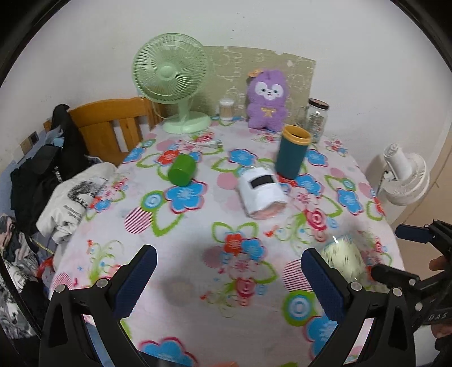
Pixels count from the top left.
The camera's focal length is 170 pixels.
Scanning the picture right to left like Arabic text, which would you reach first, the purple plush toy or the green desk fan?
the purple plush toy

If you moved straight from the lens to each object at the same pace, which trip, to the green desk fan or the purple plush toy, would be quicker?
the green desk fan

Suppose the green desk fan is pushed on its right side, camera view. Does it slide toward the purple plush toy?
no

